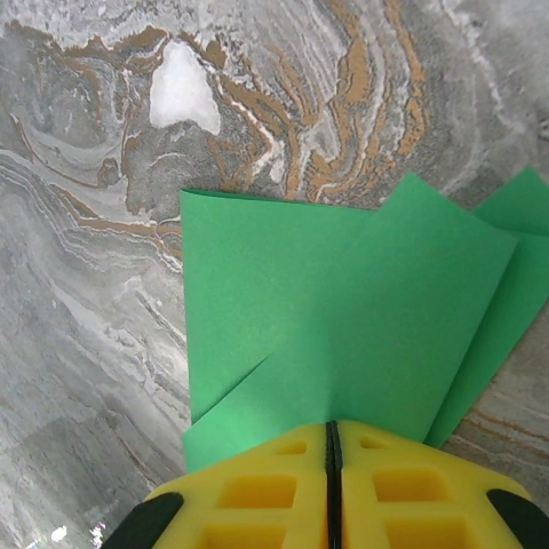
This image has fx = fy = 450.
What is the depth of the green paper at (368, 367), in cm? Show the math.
True span ≈ 3.1 cm
Edge pixels: (304, 313), (432, 421)
Span in the image = √((432 − 304)² + (421 − 313)²) = 167 px
Depth = focal length × true span / span in the image = 450 × 3.1 / 167 = 8.4 cm
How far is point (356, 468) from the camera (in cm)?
7.0
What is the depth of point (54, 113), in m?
0.118
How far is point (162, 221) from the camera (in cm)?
10.7
